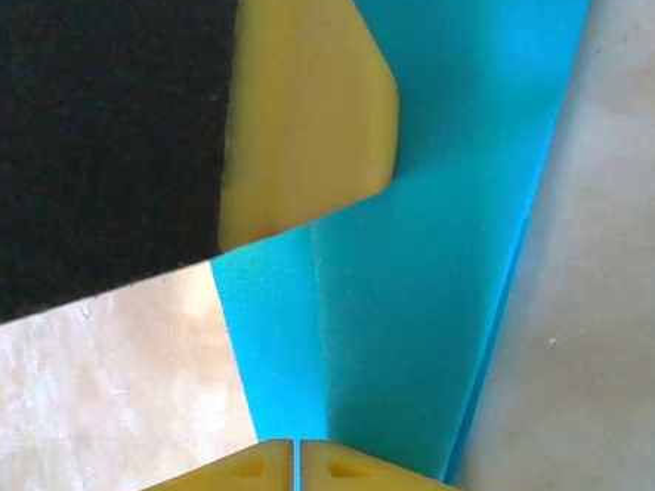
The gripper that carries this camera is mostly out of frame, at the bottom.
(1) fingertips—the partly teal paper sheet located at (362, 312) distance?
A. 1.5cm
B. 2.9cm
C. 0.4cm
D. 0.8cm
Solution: B
